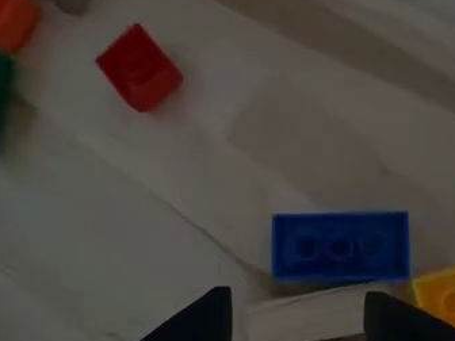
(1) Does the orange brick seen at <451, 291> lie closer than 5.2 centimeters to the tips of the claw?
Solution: no
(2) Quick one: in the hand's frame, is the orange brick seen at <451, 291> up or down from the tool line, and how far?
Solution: 4.4 centimeters down
